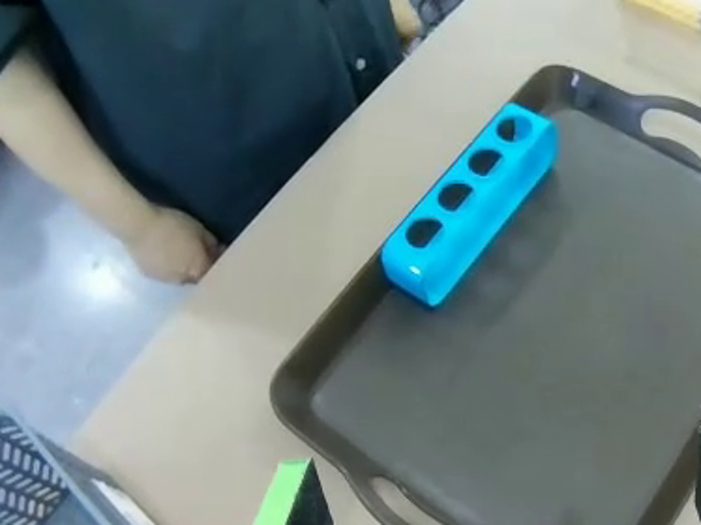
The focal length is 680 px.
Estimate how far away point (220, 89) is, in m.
0.585
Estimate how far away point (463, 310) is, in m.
0.518
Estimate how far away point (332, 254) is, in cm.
55.8
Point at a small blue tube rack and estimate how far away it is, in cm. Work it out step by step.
Pixel: (469, 199)
Endpoints: (400, 288), (543, 116)
Size in the image = √((543 − 400)² + (288 − 116)²) = 224 px
Physical size ≈ 17.4 cm
Distance = focal length × physical size ÷ size in the image = 680 × 17.4 ÷ 224 = 52.8 cm
